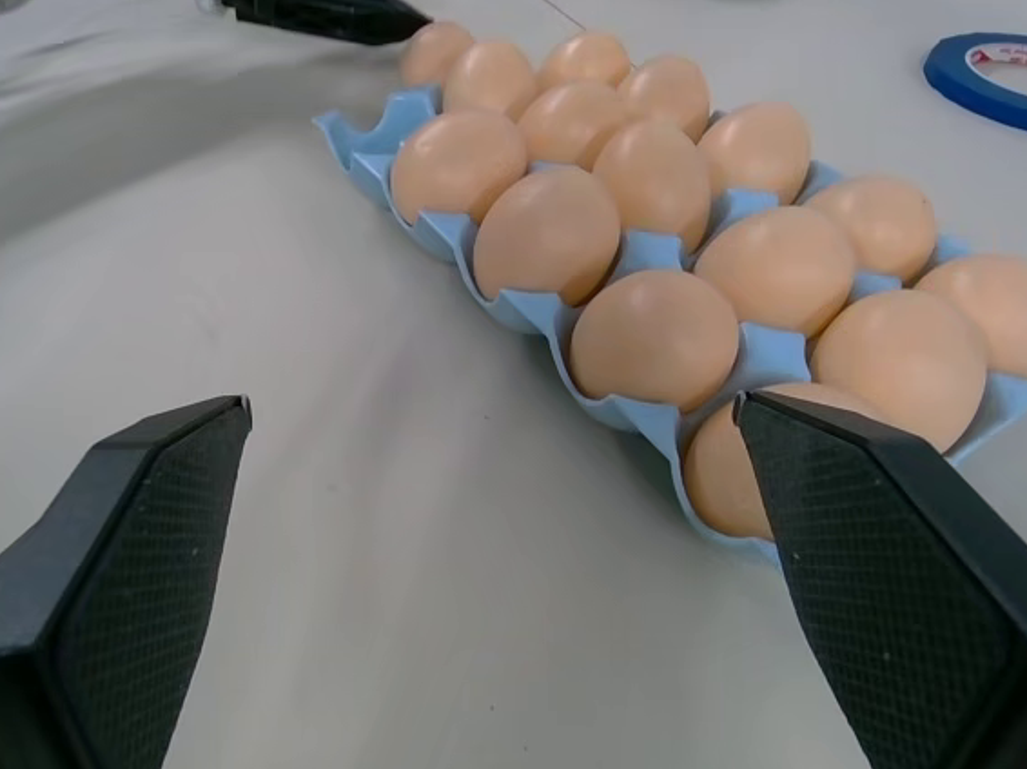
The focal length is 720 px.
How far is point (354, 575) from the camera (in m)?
0.181
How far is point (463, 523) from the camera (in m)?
0.193
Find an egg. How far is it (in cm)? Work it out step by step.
Pixel: (657, 336)
Opposite edges: (576, 326), (738, 349)
Span in the image = √((738 − 576)² + (349 − 326)²) = 164 px
True span ≈ 4.3 cm
Depth = focal length × true span / span in the image = 720 × 4.3 / 164 = 18.9 cm
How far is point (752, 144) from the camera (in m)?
0.253
